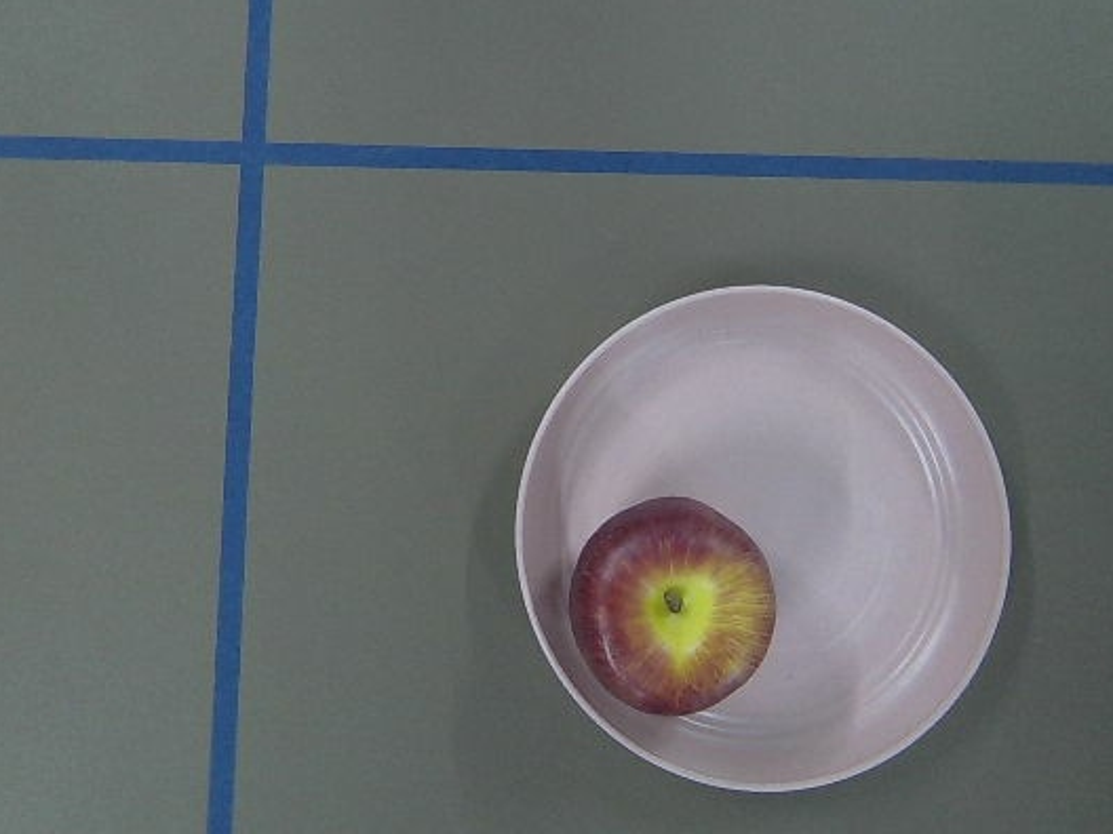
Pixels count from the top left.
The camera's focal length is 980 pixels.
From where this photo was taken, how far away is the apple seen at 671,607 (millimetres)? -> 346 mm
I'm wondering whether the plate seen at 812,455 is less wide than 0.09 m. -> no
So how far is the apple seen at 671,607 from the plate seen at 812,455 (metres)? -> 0.109 m
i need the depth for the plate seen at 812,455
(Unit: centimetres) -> 41.8 cm
